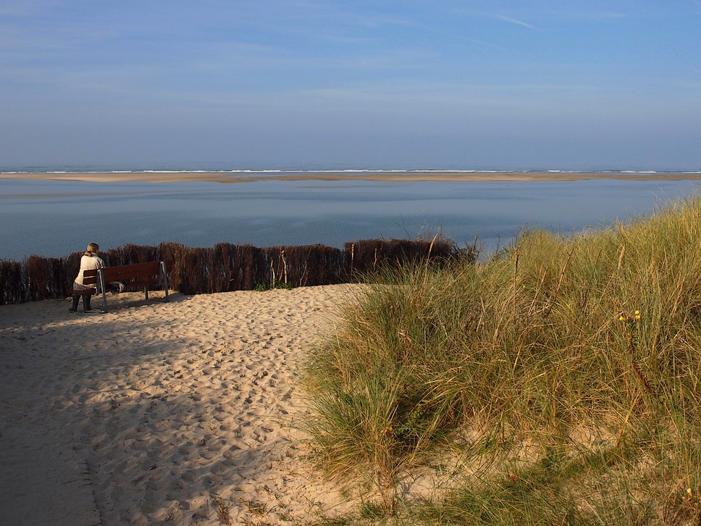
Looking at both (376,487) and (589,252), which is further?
(589,252)

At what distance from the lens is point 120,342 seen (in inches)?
312

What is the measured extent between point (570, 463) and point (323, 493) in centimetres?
172

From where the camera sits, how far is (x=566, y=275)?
18.1ft

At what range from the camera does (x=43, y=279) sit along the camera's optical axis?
441 inches

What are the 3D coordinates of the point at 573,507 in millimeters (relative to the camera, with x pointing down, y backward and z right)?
(1202, -3023, 1099)

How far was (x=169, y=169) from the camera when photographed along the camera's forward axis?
76.8 metres

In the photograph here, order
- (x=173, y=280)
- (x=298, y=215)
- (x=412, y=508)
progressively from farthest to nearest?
(x=298, y=215), (x=173, y=280), (x=412, y=508)

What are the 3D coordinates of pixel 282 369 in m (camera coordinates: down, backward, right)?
(1.17, -6.94, -0.75)

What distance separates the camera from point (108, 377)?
654 centimetres

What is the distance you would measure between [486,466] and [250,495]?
5.53 ft

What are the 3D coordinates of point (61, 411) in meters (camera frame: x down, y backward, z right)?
(1.32, -5.66, -2.56)

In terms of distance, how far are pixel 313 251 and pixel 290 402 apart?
6.28 m

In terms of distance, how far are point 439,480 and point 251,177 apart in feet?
178

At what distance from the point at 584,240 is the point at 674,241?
1096 millimetres

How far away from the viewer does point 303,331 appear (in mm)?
8498

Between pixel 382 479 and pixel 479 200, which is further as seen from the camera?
pixel 479 200

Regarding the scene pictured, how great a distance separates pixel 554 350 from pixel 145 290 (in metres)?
8.31

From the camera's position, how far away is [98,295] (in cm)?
1152

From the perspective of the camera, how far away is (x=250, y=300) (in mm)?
10792

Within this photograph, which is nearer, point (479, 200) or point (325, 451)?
point (325, 451)

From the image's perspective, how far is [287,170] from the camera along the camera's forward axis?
77.7 meters

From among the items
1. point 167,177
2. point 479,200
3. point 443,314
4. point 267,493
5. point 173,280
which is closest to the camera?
point 267,493
